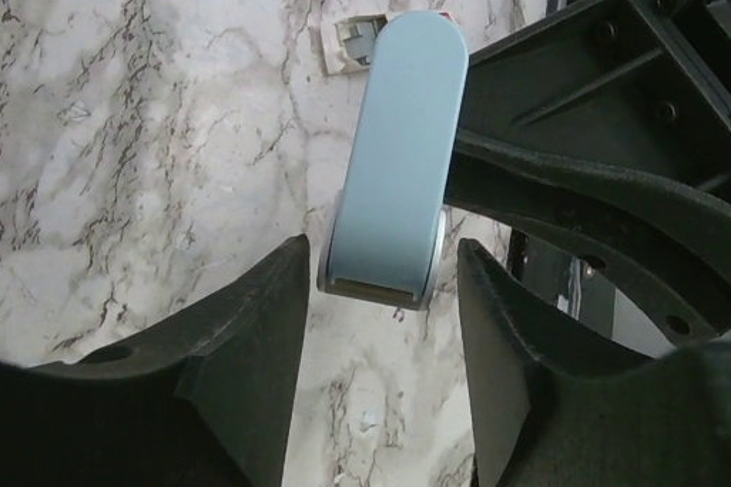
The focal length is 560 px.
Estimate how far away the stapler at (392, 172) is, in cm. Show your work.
Actual size ≈ 6.6 cm
Edge pixels: (378, 303), (411, 11)
Size in the image = √((411 - 378)² + (303 - 11)²) = 294 px
Depth = focal length × actual size / size in the image = 560 × 6.6 / 294 = 12.6 cm
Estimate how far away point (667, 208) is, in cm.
14.5
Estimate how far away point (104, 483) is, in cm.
5.3
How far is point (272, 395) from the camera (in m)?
0.104
